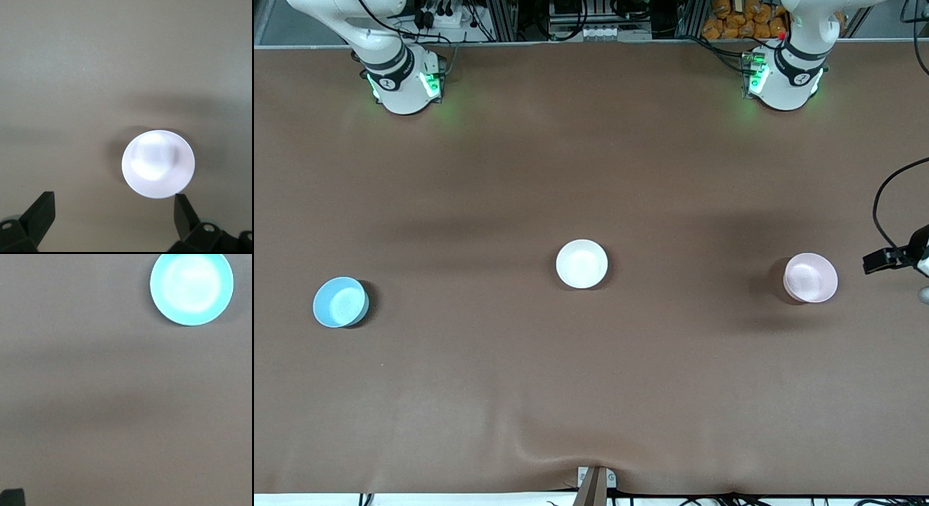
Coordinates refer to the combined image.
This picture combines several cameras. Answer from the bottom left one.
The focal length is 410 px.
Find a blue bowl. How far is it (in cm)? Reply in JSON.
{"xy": [192, 284], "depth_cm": 62.8}
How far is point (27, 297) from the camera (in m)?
0.65
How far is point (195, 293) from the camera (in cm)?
63.0
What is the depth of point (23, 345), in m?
0.66
